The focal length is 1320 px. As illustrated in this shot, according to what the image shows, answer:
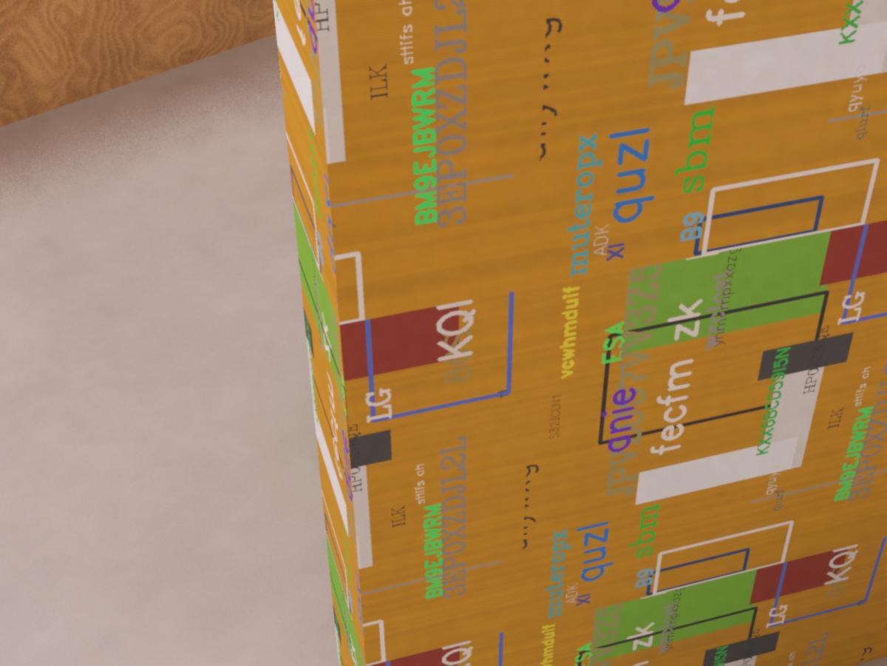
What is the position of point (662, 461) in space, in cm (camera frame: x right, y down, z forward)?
(6.3, 3.7, 37.7)

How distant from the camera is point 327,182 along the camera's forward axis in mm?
288

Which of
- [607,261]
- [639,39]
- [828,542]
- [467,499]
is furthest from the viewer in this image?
[828,542]

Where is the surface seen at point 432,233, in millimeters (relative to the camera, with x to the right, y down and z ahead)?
(-3, -23, 303)

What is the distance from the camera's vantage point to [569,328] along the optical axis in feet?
1.10

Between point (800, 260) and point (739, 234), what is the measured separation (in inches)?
0.89

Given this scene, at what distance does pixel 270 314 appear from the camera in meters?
0.64

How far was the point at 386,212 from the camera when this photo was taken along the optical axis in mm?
296

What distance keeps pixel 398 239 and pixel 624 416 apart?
0.313 feet

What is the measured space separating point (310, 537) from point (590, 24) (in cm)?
30.4

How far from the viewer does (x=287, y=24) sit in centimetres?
30.2

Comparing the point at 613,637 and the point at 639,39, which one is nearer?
the point at 639,39

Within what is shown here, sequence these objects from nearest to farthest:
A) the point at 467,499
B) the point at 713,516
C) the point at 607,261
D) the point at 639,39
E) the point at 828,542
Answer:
1. the point at 639,39
2. the point at 607,261
3. the point at 467,499
4. the point at 713,516
5. the point at 828,542

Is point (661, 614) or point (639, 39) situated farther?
point (661, 614)

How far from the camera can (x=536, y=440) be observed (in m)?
0.36

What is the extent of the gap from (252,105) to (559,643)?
471mm

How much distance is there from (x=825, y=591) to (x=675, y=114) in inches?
8.35

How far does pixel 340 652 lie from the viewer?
47.0 cm

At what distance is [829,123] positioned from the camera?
0.32 m

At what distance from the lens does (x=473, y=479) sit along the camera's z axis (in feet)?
1.18

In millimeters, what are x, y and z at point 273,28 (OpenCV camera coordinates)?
(-112, -200, 864)

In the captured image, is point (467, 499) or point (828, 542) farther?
point (828, 542)

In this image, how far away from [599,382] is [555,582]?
0.08m
